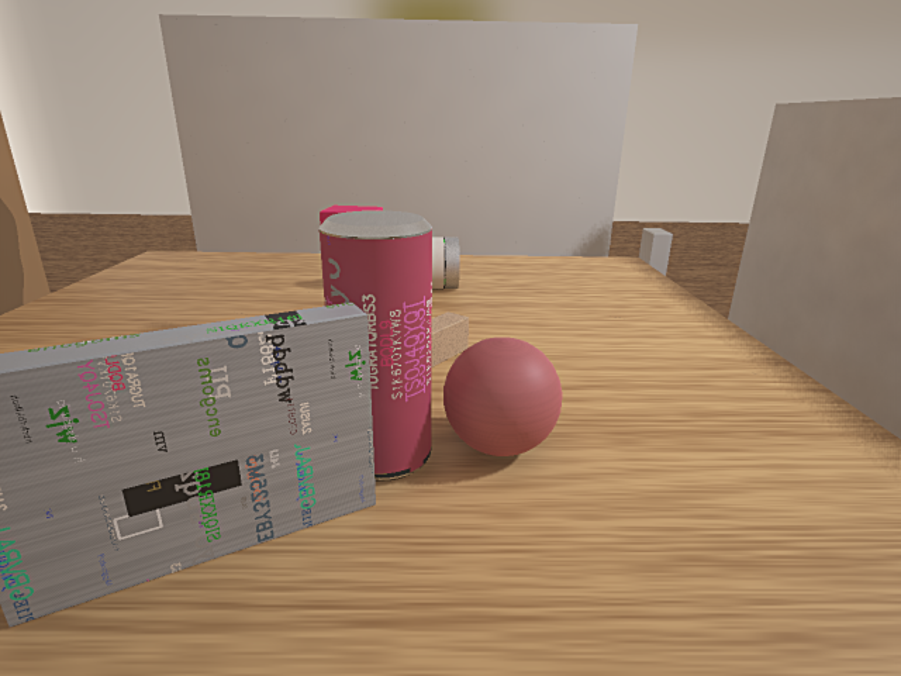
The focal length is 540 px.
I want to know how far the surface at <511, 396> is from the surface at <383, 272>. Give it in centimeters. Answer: 9.0
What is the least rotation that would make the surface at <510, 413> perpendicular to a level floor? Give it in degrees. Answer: 13
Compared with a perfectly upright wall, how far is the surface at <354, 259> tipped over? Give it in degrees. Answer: 0
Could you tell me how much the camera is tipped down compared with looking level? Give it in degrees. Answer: 22
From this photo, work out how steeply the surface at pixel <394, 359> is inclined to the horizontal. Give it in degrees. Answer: 90
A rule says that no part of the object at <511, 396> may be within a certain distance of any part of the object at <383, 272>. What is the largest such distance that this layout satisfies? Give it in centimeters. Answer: 0.7
